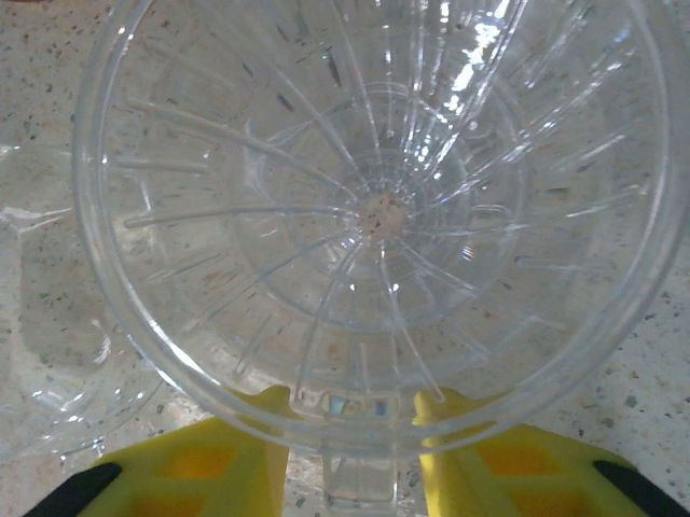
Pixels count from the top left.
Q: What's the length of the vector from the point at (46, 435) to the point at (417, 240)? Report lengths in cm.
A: Roughly 16.2 centimetres.
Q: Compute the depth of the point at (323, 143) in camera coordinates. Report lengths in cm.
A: Looks like 15.6 centimetres.
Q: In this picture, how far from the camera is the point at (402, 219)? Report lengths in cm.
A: Estimated at 15.1 centimetres.
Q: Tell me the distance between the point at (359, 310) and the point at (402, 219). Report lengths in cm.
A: ~3.6 centimetres
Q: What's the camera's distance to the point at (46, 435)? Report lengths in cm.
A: Roughly 16.3 centimetres.
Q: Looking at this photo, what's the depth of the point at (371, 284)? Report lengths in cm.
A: Around 15.2 centimetres.
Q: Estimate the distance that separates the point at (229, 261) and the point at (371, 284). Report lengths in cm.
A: About 5.3 centimetres apart.
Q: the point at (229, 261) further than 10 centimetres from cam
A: Yes.
